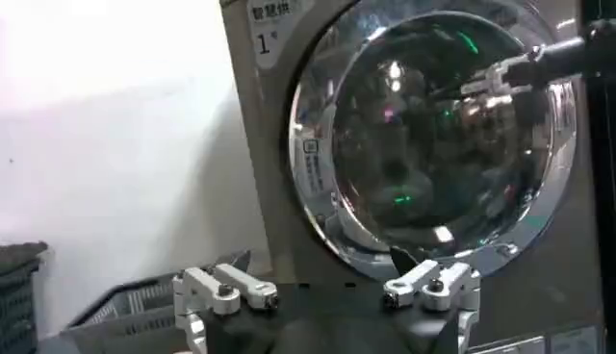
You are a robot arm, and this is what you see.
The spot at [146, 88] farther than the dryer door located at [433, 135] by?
72.3 cm
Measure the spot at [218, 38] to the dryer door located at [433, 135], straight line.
103.8 cm
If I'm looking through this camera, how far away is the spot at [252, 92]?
56.1 cm
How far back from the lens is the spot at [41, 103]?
132.5 cm
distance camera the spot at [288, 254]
60.4 cm
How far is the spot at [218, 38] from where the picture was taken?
128.9 cm
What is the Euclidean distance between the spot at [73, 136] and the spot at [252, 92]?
119.6 cm
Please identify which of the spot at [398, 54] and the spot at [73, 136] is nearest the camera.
the spot at [398, 54]
